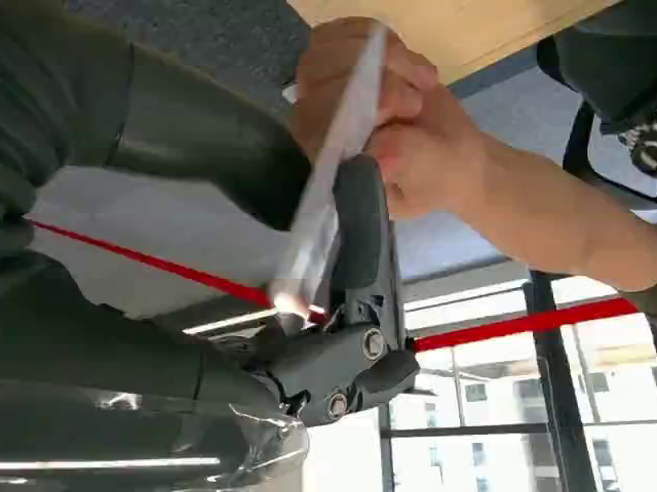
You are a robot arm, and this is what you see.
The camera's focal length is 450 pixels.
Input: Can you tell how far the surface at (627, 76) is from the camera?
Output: About 76.5 cm
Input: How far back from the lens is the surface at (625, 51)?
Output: About 73.4 cm
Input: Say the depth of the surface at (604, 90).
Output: About 79.7 cm
